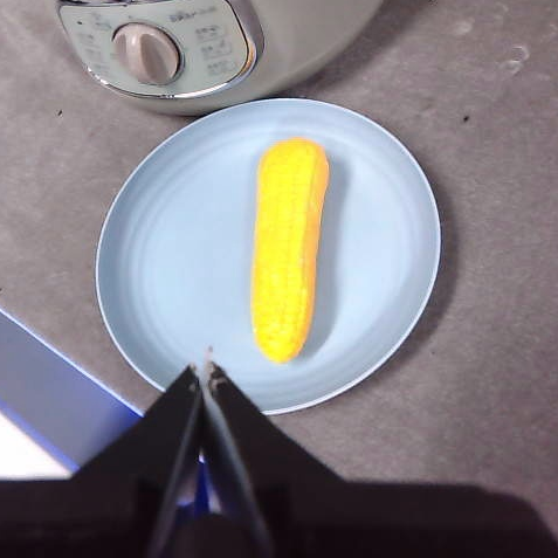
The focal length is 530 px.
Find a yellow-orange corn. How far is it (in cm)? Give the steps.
Pixel: (290, 245)
Opposite edges: (281, 363), (295, 136)
Span in the image = sqrt((295 - 281)^2 + (363 - 136)^2) = 227 px
True span: about 13.1 cm
Depth = focal length * true span / span in the image = 530 * 13.1 / 227 = 30.6 cm
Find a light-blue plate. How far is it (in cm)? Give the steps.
Pixel: (160, 247)
Opposite edges: (108, 215), (431, 289)
Span in the image = sqrt((431 - 108)^2 + (289 - 215)^2) = 331 px
True span: about 20.2 cm
Depth = focal length * true span / span in the image = 530 * 20.2 / 331 = 32.3 cm
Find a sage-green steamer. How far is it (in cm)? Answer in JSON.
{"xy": [311, 25], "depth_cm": 30.8}
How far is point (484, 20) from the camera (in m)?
0.346
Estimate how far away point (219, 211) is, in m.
0.347
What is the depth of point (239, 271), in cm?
32.5
